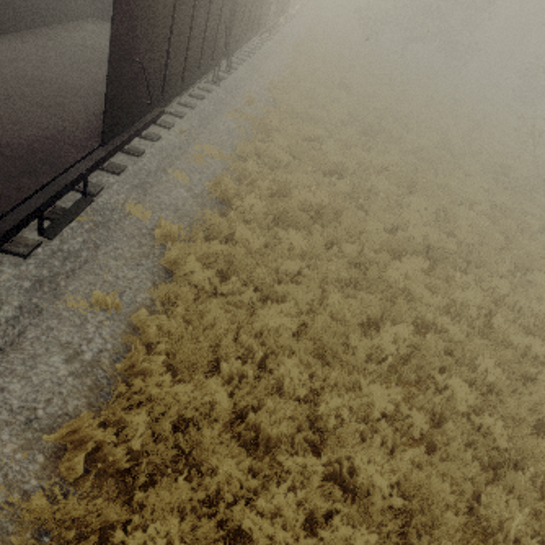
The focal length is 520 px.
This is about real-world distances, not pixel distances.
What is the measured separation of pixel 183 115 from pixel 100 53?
2.50m

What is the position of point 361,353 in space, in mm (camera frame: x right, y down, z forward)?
(1217, 1093, 6935)

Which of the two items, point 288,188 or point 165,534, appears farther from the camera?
point 288,188

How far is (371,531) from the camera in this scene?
16.7ft

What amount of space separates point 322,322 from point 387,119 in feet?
50.4

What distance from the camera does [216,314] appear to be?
7034mm

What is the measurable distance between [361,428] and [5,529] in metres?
3.63

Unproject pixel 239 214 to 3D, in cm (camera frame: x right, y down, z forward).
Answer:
(-62, -113, 1036)

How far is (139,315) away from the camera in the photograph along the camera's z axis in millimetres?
6592

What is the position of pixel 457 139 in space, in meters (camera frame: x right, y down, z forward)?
(7.50, -5.33, 20.64)

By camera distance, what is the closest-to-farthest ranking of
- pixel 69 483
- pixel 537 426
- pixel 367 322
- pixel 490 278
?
1. pixel 69 483
2. pixel 537 426
3. pixel 367 322
4. pixel 490 278

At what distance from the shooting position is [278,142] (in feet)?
46.5

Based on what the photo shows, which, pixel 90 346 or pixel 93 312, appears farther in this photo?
pixel 93 312

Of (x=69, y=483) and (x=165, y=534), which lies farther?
(x=69, y=483)

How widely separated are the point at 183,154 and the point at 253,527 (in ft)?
28.5

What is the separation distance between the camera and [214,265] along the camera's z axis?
26.2ft

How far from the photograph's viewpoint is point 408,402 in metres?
7.30

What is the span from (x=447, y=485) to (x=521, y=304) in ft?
18.2

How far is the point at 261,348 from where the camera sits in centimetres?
708

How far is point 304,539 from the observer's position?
469 centimetres

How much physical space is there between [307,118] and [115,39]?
11.5 metres

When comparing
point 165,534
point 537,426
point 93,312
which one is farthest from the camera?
point 537,426

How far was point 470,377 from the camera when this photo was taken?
25.1ft
